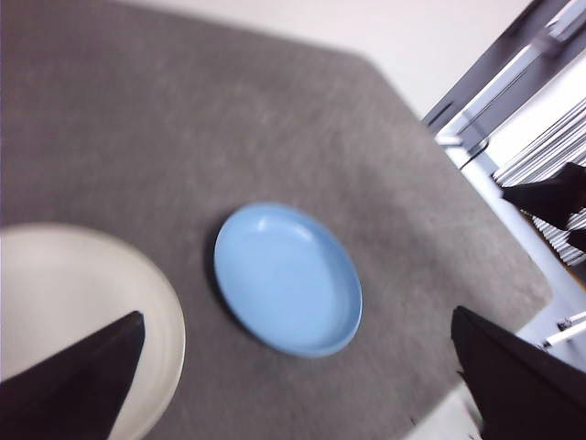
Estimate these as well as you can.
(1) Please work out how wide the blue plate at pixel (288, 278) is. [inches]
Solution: 7.8 inches.
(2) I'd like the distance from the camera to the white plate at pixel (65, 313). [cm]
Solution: 35.8 centimetres.
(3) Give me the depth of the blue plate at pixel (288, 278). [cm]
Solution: 50.8 centimetres.
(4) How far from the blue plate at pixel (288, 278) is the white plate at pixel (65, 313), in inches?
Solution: 9.5 inches.
